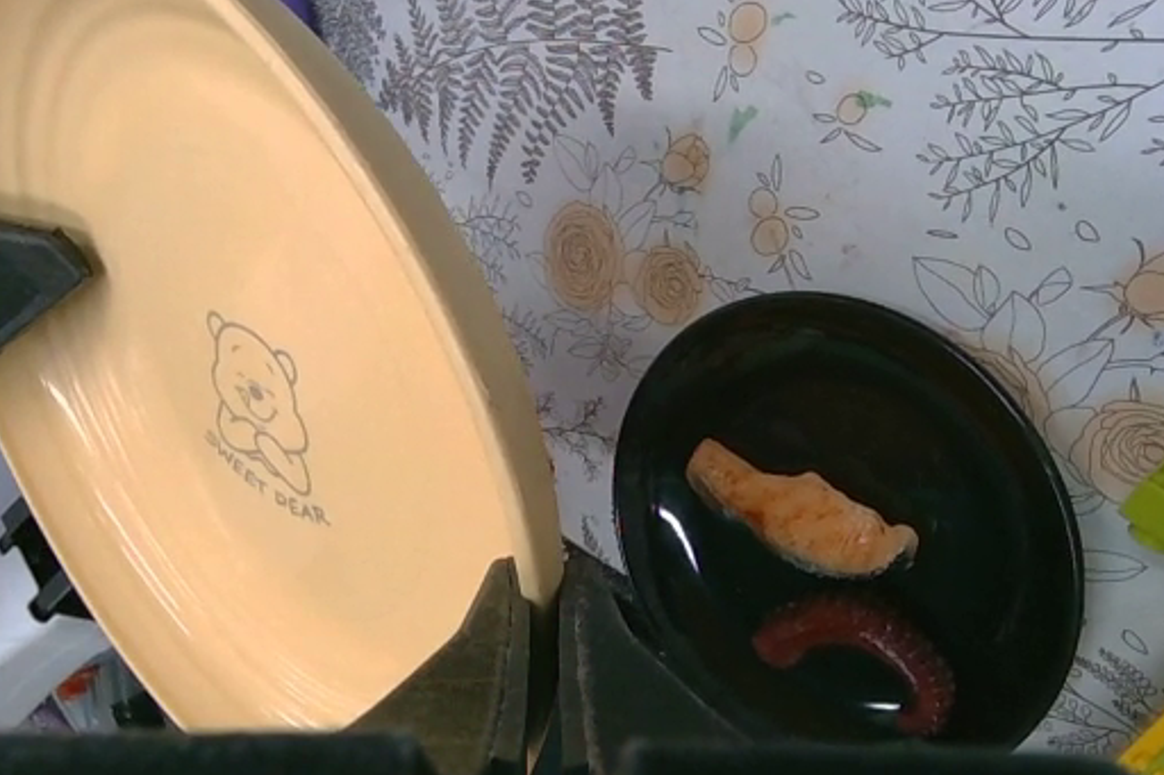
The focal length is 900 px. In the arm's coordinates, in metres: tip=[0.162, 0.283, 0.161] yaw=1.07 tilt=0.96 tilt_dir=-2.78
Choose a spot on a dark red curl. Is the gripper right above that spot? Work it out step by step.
Dark red curl: pixel (851, 621)
Spot straight below the gripper: (926, 432)
Offset right in the image ≈ -0.011 m
Offset up in the image ≈ -0.057 m
Image right, in the arm's axes = (cos(yaw), sin(yaw)) = (cos(1.07), sin(1.07)) = (0.480, 0.877)
Image up, in the arm's axes = (-sin(yaw), cos(yaw)) = (-0.877, 0.480)
Move = offset right × image right + offset up × image up = -0.011 × (0.480, 0.877) + (-0.057) × (-0.877, 0.480) = (0.045, -0.037) m
Target = tip + move = (0.162, 0.283) + (0.045, -0.037) = (0.207, 0.246) m
Length of the move = √(0.045² + (-0.037)²) = 0.058 m
Lined up (within 0.02 m)? 0.058 ≥ 0.02, so no
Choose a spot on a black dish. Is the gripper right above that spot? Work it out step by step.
Black dish: pixel (796, 398)
Spot straight below the gripper: (926, 432)
Offset right in the image ≈ -0.041 m
Offset up in the image ≈ 0.002 m
Image right, in the arm's axes = (cos(yaw), sin(yaw)) = (cos(1.07), sin(1.07)) = (0.480, 0.877)
Image up, in the arm's axes = (-sin(yaw), cos(yaw)) = (-0.877, 0.480)
Move = offset right × image right + offset up × image up = -0.041 × (0.480, 0.877) + 0.002 × (-0.877, 0.480) = (-0.021, -0.035) m
Target = tip + move = (0.162, 0.283) + (-0.021, -0.035) = (0.141, 0.248) m
Length of the move = √((-0.021)² + (-0.035)²) = 0.041 m
Lined up (within 0.02 m)? 0.041 ≥ 0.02, so no
